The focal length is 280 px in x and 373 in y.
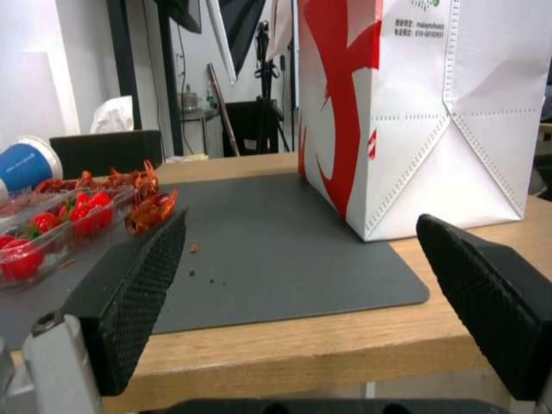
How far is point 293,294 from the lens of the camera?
22.6 cm

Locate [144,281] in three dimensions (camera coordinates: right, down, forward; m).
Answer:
(-0.043, 0.018, 0.090)

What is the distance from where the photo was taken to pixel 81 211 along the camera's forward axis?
350 mm

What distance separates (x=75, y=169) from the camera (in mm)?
690

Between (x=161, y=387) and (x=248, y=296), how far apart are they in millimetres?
80

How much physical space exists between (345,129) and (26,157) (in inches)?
21.46

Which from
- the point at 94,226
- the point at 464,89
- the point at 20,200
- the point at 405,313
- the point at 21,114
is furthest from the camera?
the point at 21,114

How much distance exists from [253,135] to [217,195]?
2.355 metres

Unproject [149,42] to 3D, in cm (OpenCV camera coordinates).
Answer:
(-52.3, -50.8, 114.6)

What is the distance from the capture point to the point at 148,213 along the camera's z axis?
380mm

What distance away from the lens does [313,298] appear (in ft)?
0.718

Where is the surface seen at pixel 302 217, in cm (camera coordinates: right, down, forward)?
(3.4, 1.1, 36.7)

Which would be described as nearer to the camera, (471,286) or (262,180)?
(471,286)

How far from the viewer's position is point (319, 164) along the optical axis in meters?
0.406

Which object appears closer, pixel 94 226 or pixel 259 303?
pixel 259 303

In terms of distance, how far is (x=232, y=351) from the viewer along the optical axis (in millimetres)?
180

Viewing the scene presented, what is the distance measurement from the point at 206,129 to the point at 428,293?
1845mm

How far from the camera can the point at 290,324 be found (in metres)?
0.197

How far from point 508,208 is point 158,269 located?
1.178ft

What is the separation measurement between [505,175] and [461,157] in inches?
2.18

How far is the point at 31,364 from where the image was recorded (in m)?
0.063

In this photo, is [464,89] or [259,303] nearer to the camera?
[259,303]

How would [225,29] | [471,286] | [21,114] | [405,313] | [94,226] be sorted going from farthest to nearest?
[225,29], [21,114], [94,226], [405,313], [471,286]
